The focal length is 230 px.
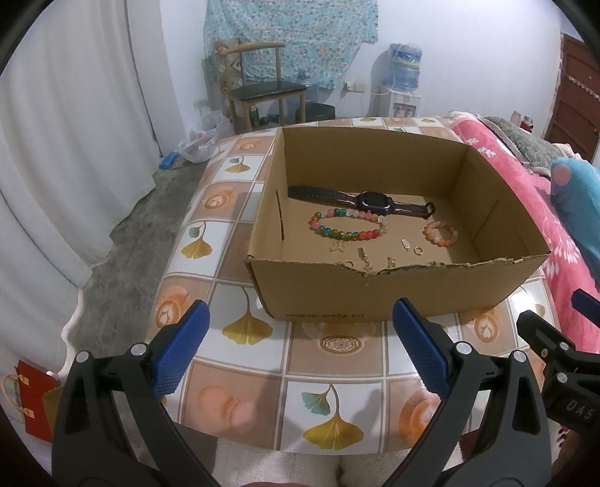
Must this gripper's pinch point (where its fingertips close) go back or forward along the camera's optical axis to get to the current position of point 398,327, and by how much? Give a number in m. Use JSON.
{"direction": "back", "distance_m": 0.031}

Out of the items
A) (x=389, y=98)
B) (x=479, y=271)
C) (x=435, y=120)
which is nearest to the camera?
(x=479, y=271)

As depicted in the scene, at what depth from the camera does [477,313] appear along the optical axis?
0.692 ft

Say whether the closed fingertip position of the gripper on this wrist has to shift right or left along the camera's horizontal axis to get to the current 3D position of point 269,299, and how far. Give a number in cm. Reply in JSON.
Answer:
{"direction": "left", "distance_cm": 2.6}

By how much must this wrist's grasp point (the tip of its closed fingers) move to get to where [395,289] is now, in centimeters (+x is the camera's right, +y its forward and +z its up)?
(7.1, 2.9, -0.3)

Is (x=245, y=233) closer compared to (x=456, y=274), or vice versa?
(x=456, y=274)

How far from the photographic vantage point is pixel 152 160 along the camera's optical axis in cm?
128.3

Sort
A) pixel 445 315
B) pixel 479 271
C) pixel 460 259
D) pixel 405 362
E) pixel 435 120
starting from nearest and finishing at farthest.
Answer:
1. pixel 479 271
2. pixel 405 362
3. pixel 445 315
4. pixel 460 259
5. pixel 435 120

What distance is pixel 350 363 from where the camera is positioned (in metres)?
0.195

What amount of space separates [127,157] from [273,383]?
4.657 feet

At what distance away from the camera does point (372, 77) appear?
4.736 ft

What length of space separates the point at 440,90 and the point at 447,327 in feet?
6.600

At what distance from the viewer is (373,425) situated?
0.150 m

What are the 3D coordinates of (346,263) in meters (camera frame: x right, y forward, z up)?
(0.053, 0.269, -0.029)

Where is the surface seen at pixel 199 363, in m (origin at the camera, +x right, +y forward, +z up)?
(-0.104, 0.193, -0.128)

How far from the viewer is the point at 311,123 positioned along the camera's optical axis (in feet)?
1.943

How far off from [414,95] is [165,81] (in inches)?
67.97

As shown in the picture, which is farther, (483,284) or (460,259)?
(460,259)

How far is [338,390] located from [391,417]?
2.37 inches

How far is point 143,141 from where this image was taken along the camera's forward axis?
114.2 cm

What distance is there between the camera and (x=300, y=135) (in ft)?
0.946

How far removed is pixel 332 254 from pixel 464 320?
7.28 inches

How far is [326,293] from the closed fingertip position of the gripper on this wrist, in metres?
0.040

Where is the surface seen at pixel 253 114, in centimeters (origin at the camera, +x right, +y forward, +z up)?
(-38.1, 160.1, 97.9)

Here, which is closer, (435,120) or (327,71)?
(435,120)

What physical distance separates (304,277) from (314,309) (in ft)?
0.190

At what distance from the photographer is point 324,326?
0.728 feet
